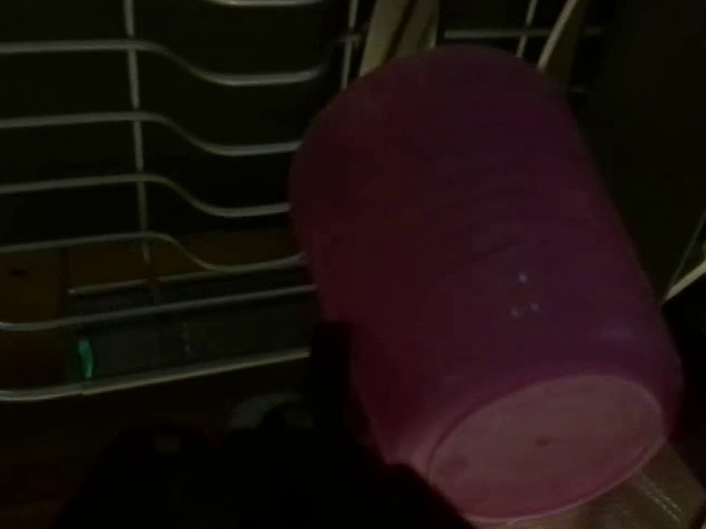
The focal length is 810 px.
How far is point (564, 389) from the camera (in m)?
0.139
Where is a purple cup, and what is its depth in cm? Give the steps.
Position in the image: (459, 226)
Edges: (379, 68), (575, 504)
Span in the image = sqrt((575 - 379)**2 + (504 - 68)**2) = 478 px
True span ~ 9.8 cm
Distance from the camera = focal length * true span / span in the image = 810 * 9.8 / 478 = 16.6 cm
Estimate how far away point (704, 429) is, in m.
0.144
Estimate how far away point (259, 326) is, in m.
0.366
